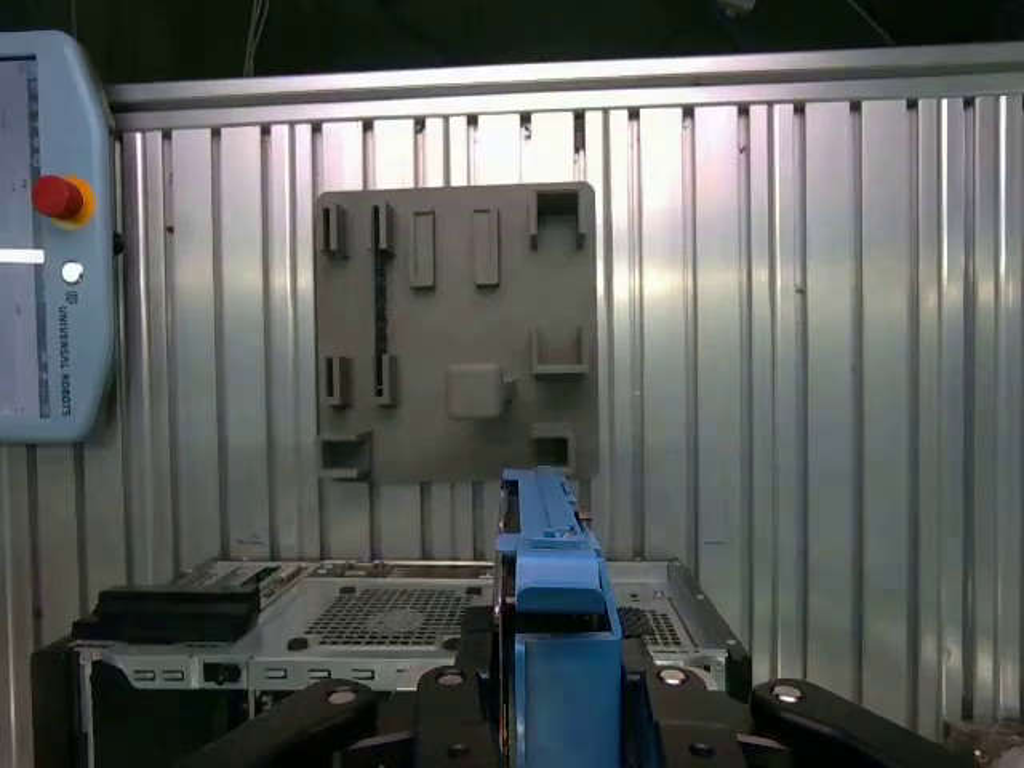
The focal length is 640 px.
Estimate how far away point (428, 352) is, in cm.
47.1
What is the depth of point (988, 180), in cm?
45.3
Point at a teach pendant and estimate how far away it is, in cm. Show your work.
Location: (48, 240)
Opposite edges: (57, 32), (57, 442)
Span in the image = 442 - 32 = 410 px
Physical span: about 29.4 cm
Depth = focal length * physical span / span in the image = 640 * 29.4 / 410 = 45.9 cm
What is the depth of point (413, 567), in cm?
45.9
